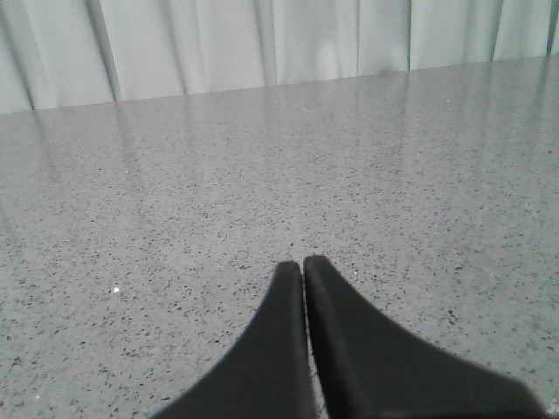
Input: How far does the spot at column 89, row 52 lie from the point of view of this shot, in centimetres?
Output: 68.0 centimetres.
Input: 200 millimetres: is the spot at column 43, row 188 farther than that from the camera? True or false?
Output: True.
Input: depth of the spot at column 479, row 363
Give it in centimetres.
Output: 20.3 centimetres.
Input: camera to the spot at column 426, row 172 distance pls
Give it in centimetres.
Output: 38.7 centimetres.
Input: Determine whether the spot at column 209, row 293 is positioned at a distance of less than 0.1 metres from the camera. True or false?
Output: False.
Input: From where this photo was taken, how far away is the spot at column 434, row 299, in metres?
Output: 0.242 metres.
